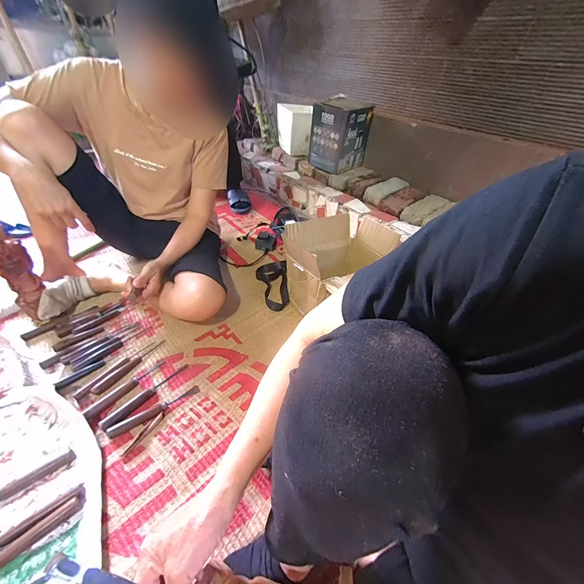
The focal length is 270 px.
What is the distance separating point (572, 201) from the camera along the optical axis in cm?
11.7

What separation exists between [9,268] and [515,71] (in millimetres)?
1499

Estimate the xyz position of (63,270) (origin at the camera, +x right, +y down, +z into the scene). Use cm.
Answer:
(-64.0, -6.0, 75.7)

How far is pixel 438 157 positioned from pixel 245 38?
1148 mm

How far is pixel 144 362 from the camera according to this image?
0.63 m

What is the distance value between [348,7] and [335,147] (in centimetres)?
59.5

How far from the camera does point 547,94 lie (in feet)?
2.68

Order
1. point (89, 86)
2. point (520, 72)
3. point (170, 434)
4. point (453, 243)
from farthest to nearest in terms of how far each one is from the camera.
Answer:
1. point (520, 72)
2. point (89, 86)
3. point (170, 434)
4. point (453, 243)

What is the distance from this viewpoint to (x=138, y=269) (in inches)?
35.47

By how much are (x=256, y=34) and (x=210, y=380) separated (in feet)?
5.29

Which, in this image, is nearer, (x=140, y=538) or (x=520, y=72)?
(x=140, y=538)

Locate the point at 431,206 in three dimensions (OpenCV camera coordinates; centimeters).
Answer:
(51.8, -31.8, 100.4)

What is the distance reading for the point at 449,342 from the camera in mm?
183

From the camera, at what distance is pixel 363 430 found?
133mm

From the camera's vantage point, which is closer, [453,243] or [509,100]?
[453,243]

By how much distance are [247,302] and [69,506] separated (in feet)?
1.74

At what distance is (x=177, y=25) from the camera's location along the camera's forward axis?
106.0 centimetres

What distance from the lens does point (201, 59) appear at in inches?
45.96

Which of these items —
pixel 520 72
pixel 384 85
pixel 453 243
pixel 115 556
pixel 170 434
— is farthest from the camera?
pixel 384 85

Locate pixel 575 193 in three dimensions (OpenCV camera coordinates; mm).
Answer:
(123, -43, 117)

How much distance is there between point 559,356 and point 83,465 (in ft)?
2.16

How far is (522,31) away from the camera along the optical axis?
77.5 cm

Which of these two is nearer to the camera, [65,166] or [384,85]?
[65,166]
